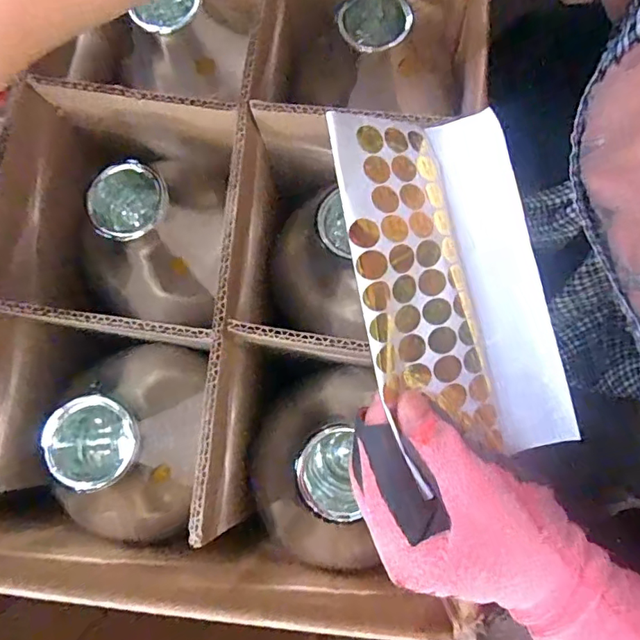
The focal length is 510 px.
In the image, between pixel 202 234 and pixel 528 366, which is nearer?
pixel 528 366

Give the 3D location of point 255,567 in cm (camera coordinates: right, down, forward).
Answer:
(-4.1, 15.9, 33.4)

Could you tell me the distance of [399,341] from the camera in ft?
0.712

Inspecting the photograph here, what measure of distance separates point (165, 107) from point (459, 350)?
0.806 ft

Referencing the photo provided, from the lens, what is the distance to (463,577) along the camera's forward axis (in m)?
0.197

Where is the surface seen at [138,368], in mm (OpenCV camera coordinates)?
(-122, 32, 353)

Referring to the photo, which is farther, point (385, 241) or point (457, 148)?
point (457, 148)

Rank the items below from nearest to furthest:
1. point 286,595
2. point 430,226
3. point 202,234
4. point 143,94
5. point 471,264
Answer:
point 430,226, point 471,264, point 286,595, point 143,94, point 202,234

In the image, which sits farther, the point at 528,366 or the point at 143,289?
the point at 143,289

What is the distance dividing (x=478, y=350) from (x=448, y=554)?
8.8 centimetres

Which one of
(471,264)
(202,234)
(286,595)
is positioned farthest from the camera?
(202,234)

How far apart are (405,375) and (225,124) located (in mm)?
215

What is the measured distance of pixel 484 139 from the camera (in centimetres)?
23.9

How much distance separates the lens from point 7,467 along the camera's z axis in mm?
327

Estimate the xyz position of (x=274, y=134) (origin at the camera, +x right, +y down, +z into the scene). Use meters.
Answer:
(-0.030, -0.126, 0.346)

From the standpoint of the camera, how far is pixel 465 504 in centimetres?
19.6

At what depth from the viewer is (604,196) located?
303mm

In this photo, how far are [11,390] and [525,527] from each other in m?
0.304

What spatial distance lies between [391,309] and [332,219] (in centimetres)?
11.6

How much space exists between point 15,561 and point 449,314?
0.276m

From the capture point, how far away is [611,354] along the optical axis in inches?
18.37

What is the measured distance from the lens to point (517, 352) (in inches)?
9.61

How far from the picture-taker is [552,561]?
19.8 cm
